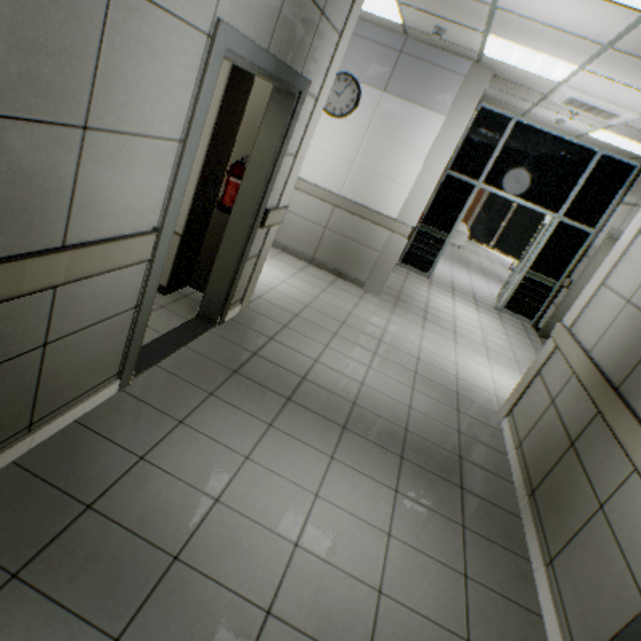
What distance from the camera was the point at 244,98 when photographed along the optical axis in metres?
4.84

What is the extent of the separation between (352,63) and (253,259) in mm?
4154

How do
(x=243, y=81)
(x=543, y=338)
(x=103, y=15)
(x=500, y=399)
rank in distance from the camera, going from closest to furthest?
(x=103, y=15), (x=243, y=81), (x=500, y=399), (x=543, y=338)

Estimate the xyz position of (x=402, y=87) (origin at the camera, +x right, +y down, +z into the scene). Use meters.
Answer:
(1.05, -3.16, 7.77)

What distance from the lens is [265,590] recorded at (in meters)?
2.33

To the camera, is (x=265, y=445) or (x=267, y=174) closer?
(x=265, y=445)

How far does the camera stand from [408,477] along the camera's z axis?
3.84 m

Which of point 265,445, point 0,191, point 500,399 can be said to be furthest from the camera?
point 500,399

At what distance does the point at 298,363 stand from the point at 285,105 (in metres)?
2.18

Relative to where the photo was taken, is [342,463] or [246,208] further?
[246,208]

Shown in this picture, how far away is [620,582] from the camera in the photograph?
2.68 metres

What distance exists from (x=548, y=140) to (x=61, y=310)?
33.9 ft

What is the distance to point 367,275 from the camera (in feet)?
27.8

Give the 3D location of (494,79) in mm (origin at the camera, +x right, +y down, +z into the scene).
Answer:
(2357, -3323, 8128)

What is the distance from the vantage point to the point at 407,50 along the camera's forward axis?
7.66 m

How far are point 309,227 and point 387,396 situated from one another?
4.15 metres

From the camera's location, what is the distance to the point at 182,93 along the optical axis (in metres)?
2.57

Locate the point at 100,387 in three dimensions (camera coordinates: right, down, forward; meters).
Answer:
(-1.38, 0.42, 3.03)

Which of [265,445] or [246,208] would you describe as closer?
[265,445]

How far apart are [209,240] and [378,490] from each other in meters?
3.14

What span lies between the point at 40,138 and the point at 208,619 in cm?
202

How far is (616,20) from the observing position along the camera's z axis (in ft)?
14.3

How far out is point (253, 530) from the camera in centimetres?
265
